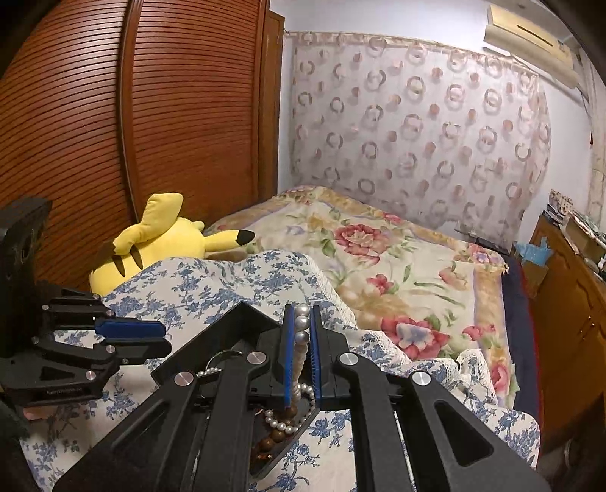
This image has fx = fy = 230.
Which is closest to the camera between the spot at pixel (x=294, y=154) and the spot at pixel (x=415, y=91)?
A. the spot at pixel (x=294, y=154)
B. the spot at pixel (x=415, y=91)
B

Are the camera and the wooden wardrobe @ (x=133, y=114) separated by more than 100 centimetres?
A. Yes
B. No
B

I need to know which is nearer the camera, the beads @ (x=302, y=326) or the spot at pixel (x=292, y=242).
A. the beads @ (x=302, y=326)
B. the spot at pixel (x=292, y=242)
A

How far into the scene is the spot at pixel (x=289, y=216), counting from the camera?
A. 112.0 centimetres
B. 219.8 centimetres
A

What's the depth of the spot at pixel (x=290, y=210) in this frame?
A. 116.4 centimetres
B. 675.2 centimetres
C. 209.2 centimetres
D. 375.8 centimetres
A

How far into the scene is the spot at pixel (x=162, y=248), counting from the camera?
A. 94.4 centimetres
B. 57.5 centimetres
B

